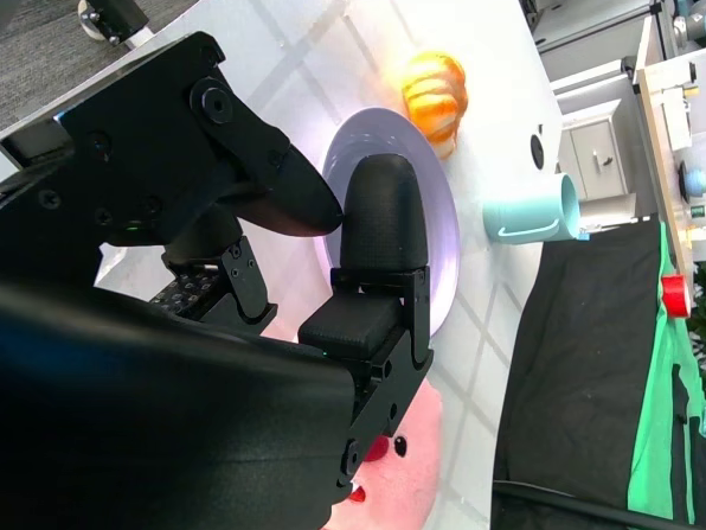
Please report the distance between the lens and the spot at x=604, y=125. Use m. about 1.71 metres
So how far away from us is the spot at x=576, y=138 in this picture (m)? about 1.78 metres
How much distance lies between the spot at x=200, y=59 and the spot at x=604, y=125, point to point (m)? about 1.95 metres
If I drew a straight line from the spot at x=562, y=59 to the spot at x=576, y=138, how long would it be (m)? about 0.42 metres
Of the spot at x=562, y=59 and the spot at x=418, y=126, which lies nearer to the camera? the spot at x=418, y=126
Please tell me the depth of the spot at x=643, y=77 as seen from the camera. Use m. about 1.64 metres
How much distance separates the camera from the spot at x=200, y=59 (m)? about 0.09 metres
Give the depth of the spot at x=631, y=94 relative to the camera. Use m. about 1.73 metres
